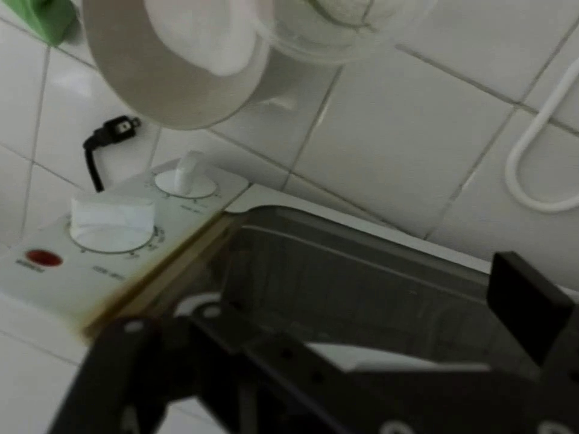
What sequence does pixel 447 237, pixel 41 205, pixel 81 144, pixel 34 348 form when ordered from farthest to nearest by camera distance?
pixel 41 205, pixel 81 144, pixel 447 237, pixel 34 348

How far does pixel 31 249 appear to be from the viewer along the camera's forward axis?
0.634 feet

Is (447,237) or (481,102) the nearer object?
(481,102)

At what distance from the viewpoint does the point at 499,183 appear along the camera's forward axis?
29.9 centimetres

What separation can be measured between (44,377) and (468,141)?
27.2 centimetres

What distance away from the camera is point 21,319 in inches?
6.70

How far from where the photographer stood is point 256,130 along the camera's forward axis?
13.11 inches

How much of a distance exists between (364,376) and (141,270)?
0.137 metres

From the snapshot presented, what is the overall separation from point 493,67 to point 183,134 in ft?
0.742

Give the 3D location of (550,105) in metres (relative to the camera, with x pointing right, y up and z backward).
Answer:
(0.159, 0.068, -0.269)

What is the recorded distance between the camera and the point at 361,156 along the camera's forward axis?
31.8cm

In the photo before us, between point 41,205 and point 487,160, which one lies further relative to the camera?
point 41,205

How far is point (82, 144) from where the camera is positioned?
38.6 cm

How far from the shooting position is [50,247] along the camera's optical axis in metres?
0.197

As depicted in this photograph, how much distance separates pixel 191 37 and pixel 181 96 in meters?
0.042

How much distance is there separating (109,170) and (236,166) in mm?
122

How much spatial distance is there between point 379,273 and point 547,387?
177 millimetres

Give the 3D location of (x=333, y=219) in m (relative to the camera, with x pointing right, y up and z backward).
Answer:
(0.030, -0.001, -0.294)

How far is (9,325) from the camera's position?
174 millimetres

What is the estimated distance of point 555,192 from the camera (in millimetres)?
291

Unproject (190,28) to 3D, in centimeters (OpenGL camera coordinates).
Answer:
(-6.7, 12.8, -30.1)

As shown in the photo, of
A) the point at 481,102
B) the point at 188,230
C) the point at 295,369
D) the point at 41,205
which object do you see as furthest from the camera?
the point at 41,205

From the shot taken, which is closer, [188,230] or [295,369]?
[295,369]
